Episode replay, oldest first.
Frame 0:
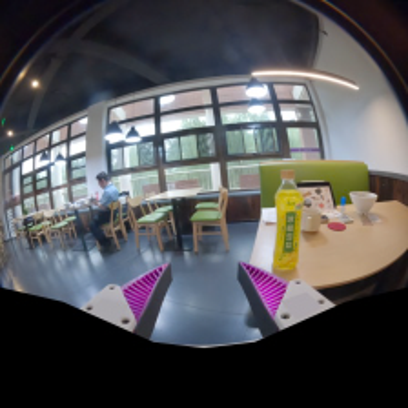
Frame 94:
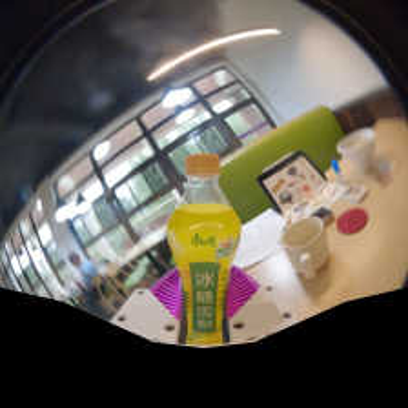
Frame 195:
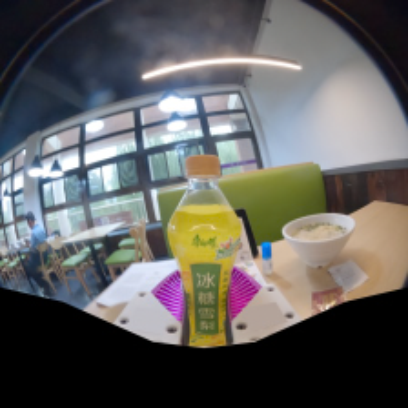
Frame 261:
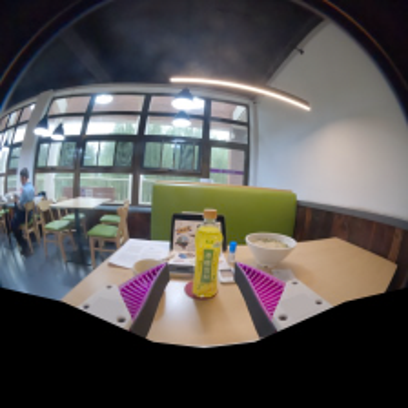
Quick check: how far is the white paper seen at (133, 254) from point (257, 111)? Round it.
The actual distance between the white paper seen at (133, 254) and point (257, 111) is close to 11 ft.

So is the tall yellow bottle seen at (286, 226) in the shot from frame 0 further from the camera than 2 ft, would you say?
No

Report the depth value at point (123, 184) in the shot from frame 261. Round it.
The range from the camera to point (123, 184) in the shot from frame 261 is 9 ft.

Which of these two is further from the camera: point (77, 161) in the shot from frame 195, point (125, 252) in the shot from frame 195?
From the camera's viewpoint, the farther of point (77, 161) in the shot from frame 195 and point (125, 252) in the shot from frame 195 is point (77, 161) in the shot from frame 195.

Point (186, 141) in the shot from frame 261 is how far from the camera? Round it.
Along the camera's viewing axis, point (186, 141) in the shot from frame 261 is 10 ft out.

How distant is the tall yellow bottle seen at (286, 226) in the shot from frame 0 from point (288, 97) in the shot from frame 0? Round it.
Measured point to point, point (288, 97) in the shot from frame 0 and the tall yellow bottle seen at (286, 226) in the shot from frame 0 are 12 ft apart.

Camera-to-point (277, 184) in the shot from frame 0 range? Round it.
The range from the camera to point (277, 184) in the shot from frame 0 is 5 ft.

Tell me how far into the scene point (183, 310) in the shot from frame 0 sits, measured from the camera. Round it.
Point (183, 310) in the shot from frame 0 has a depth from the camera of 4 ft.

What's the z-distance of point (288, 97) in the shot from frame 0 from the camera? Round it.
In camera coordinates, point (288, 97) in the shot from frame 0 has a depth of 8 ft.

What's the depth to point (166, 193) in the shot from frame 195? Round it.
Judging by eye, point (166, 193) in the shot from frame 195 is 4 ft from the camera.

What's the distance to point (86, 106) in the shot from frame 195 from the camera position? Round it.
Measured from the camera, point (86, 106) in the shot from frame 195 is 7 ft away.

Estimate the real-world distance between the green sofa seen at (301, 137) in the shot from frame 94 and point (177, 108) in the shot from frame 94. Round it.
The straight-line distance between the green sofa seen at (301, 137) in the shot from frame 94 and point (177, 108) in the shot from frame 94 is 6 ft.

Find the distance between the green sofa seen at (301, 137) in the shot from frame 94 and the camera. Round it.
The range from the camera to the green sofa seen at (301, 137) in the shot from frame 94 is 3 ft.

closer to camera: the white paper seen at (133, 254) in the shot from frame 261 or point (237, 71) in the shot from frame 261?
Of point (237, 71) in the shot from frame 261 and the white paper seen at (133, 254) in the shot from frame 261, the one nearer the lens is the white paper seen at (133, 254) in the shot from frame 261.

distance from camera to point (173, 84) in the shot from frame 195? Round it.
Along the camera's viewing axis, point (173, 84) in the shot from frame 195 is 8 ft out.

